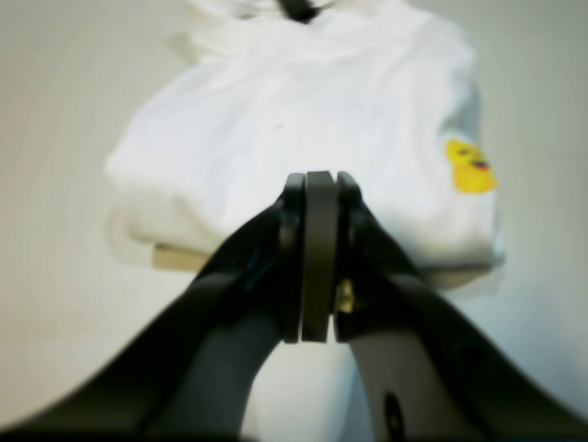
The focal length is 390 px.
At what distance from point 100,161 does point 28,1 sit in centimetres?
19.9

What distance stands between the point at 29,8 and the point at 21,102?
0.357 ft

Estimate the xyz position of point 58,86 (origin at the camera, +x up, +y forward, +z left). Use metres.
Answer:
(0.099, 0.300, 0.172)

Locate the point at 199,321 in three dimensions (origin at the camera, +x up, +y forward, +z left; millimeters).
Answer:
(-17, 67, 16)

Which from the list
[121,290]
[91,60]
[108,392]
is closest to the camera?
[108,392]

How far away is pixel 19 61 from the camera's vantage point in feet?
1.03

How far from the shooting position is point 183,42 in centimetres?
31.2

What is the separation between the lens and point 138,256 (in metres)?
0.23

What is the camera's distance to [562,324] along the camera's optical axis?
0.20 m

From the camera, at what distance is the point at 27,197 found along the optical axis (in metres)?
0.25

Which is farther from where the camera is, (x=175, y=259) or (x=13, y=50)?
(x=13, y=50)

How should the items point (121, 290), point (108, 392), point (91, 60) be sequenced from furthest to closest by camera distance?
point (91, 60) → point (121, 290) → point (108, 392)

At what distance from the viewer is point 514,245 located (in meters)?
0.23

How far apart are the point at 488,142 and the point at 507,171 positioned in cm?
2.6

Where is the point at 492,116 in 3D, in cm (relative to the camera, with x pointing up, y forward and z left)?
(7.7, 27.8, -14.6)

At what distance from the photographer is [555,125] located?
0.27m

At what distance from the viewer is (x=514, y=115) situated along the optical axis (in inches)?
10.99

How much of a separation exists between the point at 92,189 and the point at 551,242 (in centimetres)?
28.4

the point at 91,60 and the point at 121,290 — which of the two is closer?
the point at 121,290

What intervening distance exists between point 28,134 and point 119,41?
102mm

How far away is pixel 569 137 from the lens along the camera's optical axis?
0.27 meters

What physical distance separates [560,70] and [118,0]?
14.59 inches
